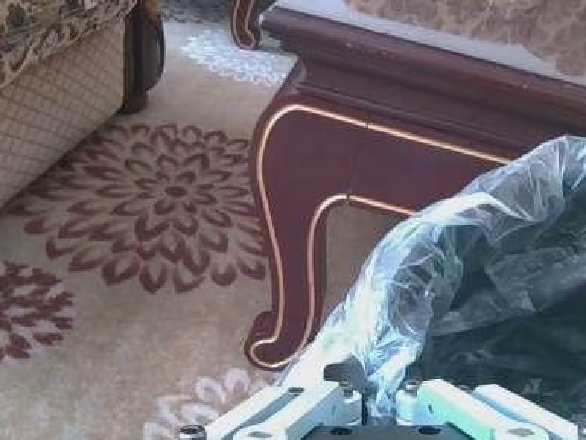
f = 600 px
Query: Give me the depth of pixel (61, 122). Report lengths in m.
Result: About 1.11 m.
Query: Give me the depth of pixel (25, 293). Report lengths in m.
Result: About 0.93 m.
Query: Give me the depth of pixel (29, 259). Report lengths in m.
Result: About 0.99 m.
